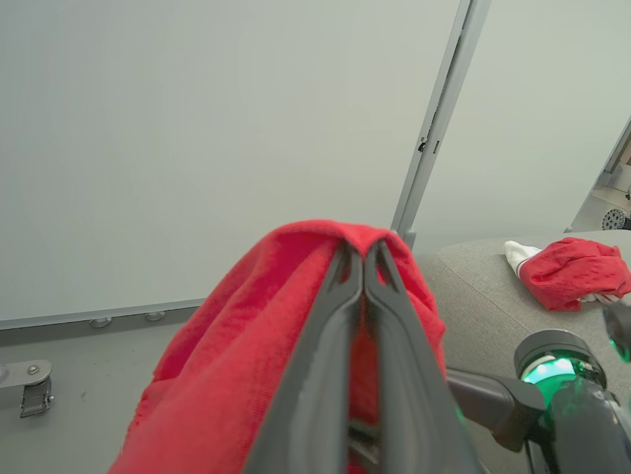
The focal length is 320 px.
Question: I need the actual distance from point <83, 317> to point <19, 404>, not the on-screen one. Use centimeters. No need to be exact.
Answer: 16 cm

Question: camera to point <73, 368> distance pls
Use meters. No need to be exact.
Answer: 0.63 m

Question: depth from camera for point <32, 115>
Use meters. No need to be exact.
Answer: 0.47 m

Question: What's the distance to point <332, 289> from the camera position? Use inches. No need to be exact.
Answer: 3 in

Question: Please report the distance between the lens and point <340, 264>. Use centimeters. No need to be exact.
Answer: 9 cm

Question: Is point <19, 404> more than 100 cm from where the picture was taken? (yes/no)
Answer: no

